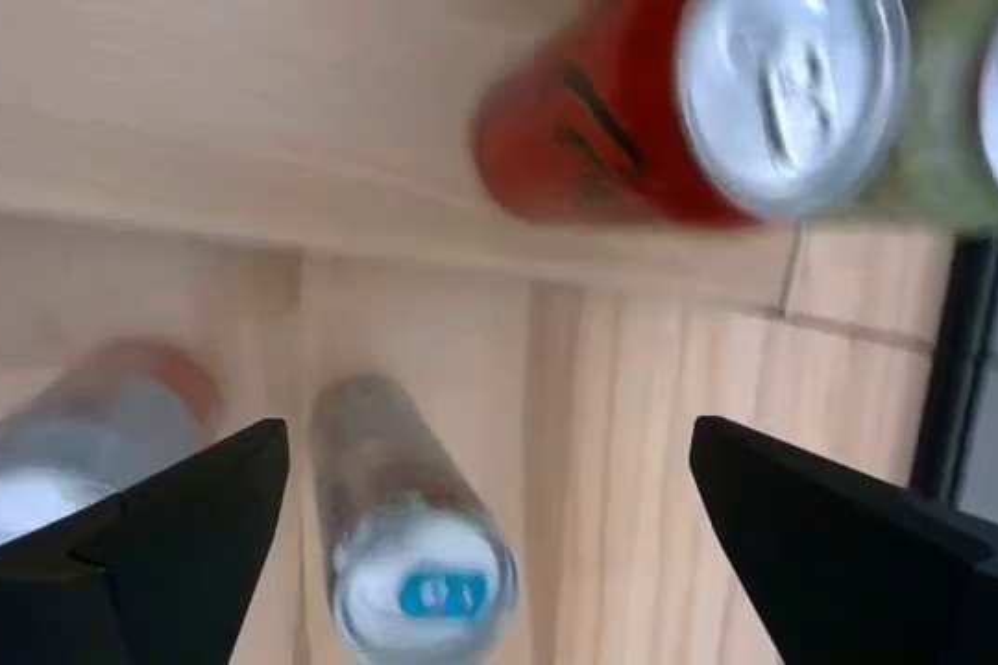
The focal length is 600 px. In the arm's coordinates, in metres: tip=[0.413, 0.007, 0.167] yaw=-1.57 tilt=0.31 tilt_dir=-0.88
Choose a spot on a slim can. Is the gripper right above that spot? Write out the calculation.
Slim can: at (414, 544)
Going straight down, the gripper lands at: (373, 316)
Error right in the picture ≈ -0.008 m (measured parallel to the ground, though from here the point appears right of the landing spot)
Error up in the picture ≈ -0.043 m
Picture right, in the arm's axes = (cos(yaw), sin(yaw)) = (cos(-1.57), sin(-1.57)) = (0.001, -1.000)
Picture up, in the arm's axes = (-sin(yaw), cos(yaw)) = (1.000, 0.001)
Move = error right × picture right + error up × picture up = -0.008 × (0.001, -1.000) + (-0.043) × (1.000, 0.001) = (-0.043, 0.008) m
Goal = tip + move = (0.413, 0.007) + (-0.043, 0.008) = (0.370, 0.015) m
Length of the move = √((-0.043)² + 0.008²) = 0.044 m
Lined up (within 0.02 m)? 0.044 ≥ 0.02, so no
